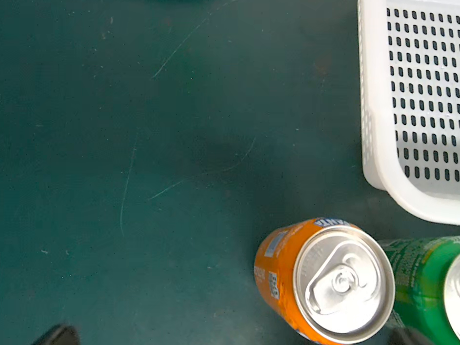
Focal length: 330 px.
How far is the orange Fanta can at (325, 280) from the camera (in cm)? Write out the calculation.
True size ≈ 6.2 cm
Endpoints: (286, 320), (370, 236)
Apparent size = √((370 - 286)² + (320 - 236)²) = 119 px
Distance from the camera = focal length × true size / apparent size = 330 × 6.2 / 119 = 17.2 cm
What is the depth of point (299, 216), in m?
0.289
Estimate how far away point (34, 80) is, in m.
0.304
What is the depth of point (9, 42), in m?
0.312
